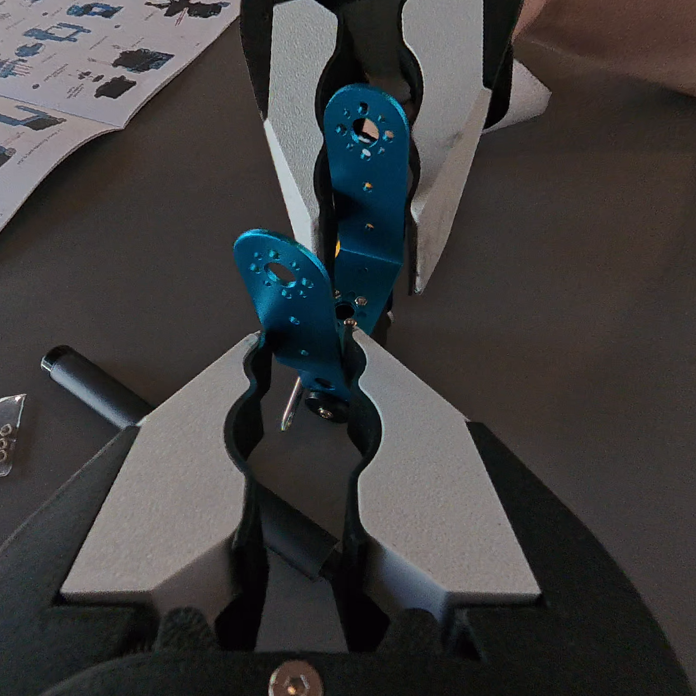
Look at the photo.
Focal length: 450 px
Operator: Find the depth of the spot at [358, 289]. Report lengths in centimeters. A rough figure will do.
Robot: 16 cm
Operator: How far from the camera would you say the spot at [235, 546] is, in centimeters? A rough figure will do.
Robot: 7 cm
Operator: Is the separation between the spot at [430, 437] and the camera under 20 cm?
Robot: yes
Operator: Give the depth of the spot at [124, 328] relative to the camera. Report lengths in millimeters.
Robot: 216 mm
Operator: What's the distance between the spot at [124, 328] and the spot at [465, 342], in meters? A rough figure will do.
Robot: 0.16 m
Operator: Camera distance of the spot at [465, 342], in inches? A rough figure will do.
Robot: 8 in
